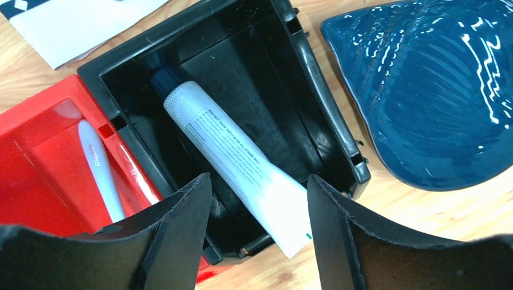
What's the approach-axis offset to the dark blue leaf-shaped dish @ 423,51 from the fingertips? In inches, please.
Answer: Close to 4.5 inches.
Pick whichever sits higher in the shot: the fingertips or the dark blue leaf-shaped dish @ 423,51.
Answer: The dark blue leaf-shaped dish @ 423,51 is higher in the shot.
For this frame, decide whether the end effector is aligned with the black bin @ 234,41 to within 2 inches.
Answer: Yes
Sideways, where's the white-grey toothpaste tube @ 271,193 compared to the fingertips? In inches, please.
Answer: Something like 0.4 inches to the right.
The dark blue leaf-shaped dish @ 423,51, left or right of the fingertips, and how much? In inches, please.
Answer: Maybe 5.2 inches to the right.
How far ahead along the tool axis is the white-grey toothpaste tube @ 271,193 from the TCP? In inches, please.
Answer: 0.6 inches more.
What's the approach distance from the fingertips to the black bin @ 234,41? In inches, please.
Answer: About 4.8 inches.
